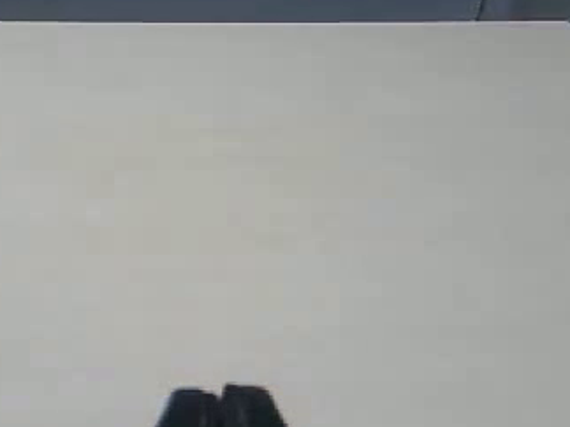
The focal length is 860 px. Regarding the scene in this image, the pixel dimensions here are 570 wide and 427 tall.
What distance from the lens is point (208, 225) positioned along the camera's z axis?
450mm

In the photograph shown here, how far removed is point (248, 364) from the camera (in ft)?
1.216

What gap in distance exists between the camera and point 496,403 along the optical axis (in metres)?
0.366

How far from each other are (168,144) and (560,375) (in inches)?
9.92

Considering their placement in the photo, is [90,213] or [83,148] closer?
[90,213]

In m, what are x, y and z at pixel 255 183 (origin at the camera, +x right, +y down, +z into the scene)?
(-0.016, -0.017, 0.485)

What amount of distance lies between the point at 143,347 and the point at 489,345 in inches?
6.06

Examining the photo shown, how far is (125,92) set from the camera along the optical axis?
0.561m

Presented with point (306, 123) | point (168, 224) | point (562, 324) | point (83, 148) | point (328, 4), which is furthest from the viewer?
point (328, 4)

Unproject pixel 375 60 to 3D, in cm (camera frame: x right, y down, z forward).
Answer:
(6.4, -11.0, 62.8)

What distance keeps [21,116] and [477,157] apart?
0.277 meters

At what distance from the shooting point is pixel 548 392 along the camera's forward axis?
374 mm

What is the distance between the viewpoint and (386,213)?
0.472 metres

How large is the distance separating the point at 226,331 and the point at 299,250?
0.071 metres

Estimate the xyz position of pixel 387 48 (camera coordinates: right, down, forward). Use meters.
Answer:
(0.075, -0.122, 0.646)

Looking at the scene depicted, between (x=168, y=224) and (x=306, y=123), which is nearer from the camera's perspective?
(x=168, y=224)

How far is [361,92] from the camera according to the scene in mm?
586

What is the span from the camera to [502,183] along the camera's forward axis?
506mm

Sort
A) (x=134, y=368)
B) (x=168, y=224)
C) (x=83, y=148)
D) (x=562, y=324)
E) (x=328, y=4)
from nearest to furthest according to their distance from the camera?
(x=134, y=368), (x=562, y=324), (x=168, y=224), (x=83, y=148), (x=328, y=4)

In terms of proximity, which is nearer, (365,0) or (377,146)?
(377,146)

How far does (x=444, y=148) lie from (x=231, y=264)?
0.573 ft

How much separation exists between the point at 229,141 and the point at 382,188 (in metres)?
0.097

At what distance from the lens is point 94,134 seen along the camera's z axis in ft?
1.690
